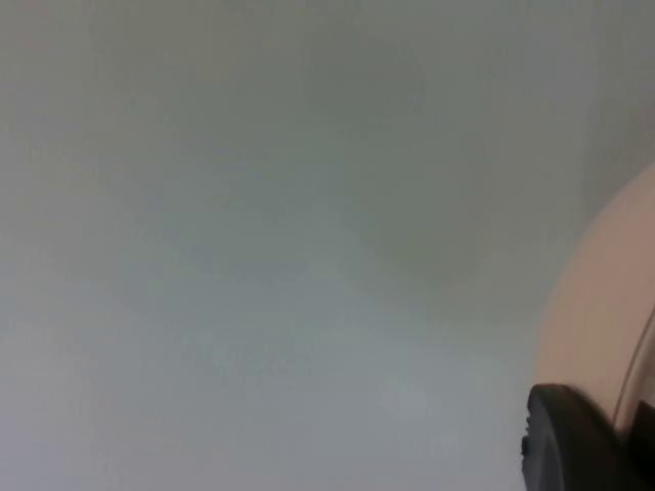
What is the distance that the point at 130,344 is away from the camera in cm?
24.0

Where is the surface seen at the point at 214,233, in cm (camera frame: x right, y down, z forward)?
(-4.4, -0.9, 23.5)

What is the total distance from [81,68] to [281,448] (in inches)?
6.32

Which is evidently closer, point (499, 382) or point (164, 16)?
point (164, 16)

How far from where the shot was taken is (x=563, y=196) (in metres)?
0.240

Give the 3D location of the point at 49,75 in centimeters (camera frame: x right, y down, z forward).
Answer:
(-9.9, -6.4, 22.2)

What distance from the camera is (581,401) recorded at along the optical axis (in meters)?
0.110

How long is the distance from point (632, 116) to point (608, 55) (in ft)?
0.080

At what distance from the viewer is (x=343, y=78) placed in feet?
0.752

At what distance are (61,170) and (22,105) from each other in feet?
0.084

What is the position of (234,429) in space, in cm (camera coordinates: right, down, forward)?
(-3.8, 6.8, 24.8)

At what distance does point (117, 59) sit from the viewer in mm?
223

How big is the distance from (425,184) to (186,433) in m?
0.134

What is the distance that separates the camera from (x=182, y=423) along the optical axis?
0.246 meters

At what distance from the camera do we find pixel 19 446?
0.797ft

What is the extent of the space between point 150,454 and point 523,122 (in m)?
0.192

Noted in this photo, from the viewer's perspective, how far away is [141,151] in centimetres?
22.9

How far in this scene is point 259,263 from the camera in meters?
0.238

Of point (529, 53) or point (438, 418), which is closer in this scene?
point (529, 53)

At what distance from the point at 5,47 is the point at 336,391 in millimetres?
173

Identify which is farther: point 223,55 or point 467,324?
point 467,324
